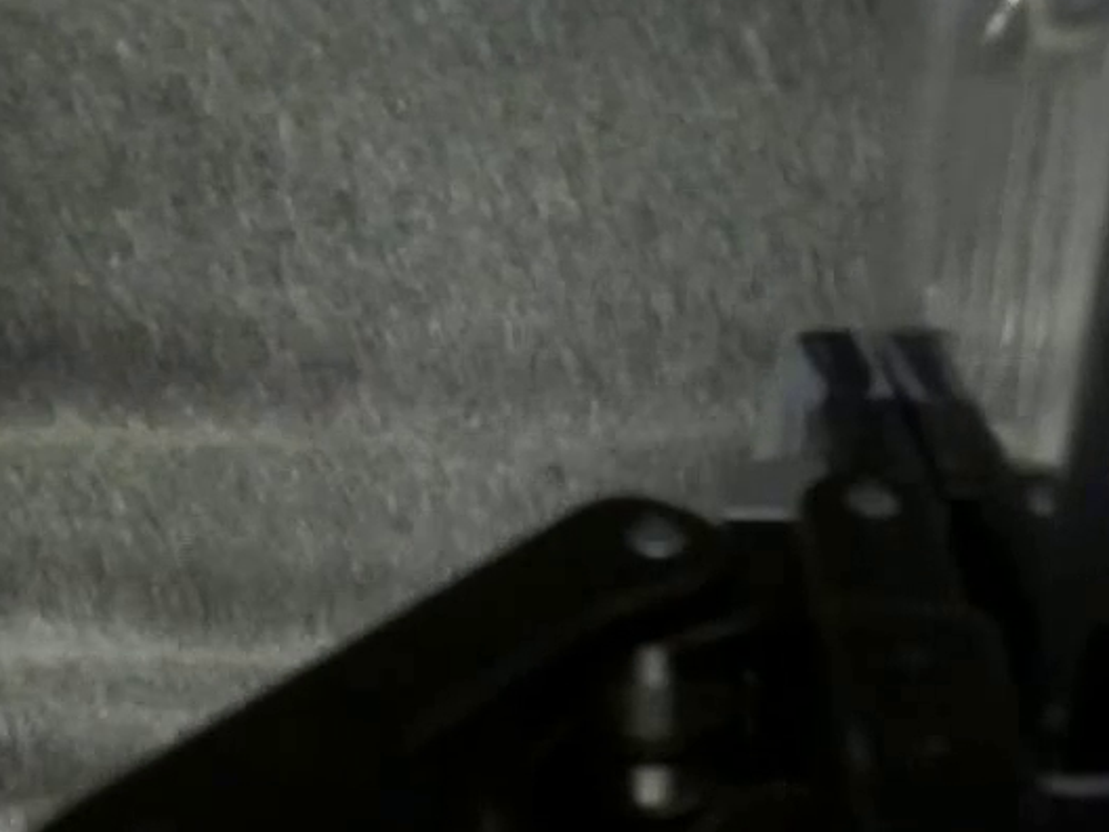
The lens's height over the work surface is 21.9 cm.
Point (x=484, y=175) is 0.0 cm above the work surface.
